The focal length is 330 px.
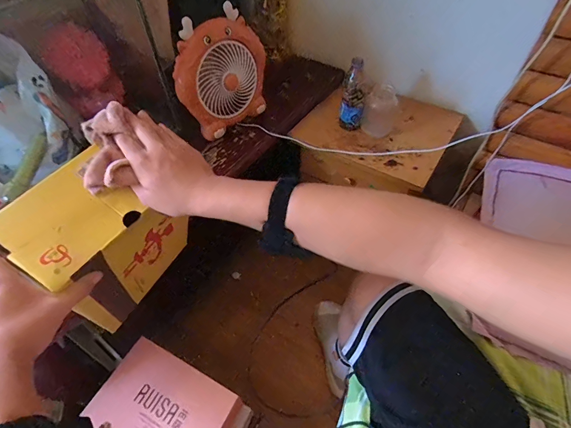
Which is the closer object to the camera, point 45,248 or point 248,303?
point 45,248

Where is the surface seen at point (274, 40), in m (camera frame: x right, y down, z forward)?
(-0.038, -0.578, 1.114)

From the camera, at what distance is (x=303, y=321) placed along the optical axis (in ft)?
3.610

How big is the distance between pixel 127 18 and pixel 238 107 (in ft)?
1.082

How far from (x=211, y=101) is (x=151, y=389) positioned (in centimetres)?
70.4

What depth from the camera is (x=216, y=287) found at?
41.99 inches

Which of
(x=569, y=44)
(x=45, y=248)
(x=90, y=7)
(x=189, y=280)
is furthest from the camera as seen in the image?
(x=189, y=280)

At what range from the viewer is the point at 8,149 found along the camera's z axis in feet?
2.323

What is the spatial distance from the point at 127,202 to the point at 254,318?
74.1 centimetres

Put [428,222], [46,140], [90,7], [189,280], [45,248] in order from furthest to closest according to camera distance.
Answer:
[189,280]
[90,7]
[46,140]
[45,248]
[428,222]

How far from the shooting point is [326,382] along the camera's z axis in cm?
100.7

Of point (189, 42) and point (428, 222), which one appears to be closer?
point (428, 222)

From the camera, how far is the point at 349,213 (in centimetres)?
32.4

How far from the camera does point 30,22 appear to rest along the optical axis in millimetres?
750

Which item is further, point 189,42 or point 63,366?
point 63,366

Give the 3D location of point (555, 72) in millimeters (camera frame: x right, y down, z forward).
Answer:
(536, -280, 665)

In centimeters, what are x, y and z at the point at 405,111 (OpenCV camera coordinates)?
(36.4, -31.0, 101.3)

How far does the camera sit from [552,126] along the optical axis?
70.0 cm

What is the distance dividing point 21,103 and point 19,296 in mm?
552

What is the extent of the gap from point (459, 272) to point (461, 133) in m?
0.890

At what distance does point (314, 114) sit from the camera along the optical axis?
972mm

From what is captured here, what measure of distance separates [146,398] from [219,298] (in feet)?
1.152

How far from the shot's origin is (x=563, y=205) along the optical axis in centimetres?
77.4
